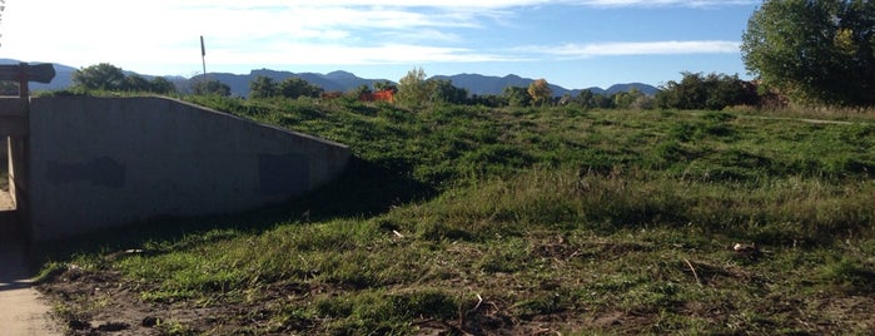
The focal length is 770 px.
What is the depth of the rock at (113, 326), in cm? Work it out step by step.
Edge pixels: (98, 326), (129, 326)
Real size: about 24.0 cm
Size in pixels = 129 - 98 = 31 px
Distance = focal length * real size / size in pixels = 770 * 24.0 / 31 = 596.1 cm
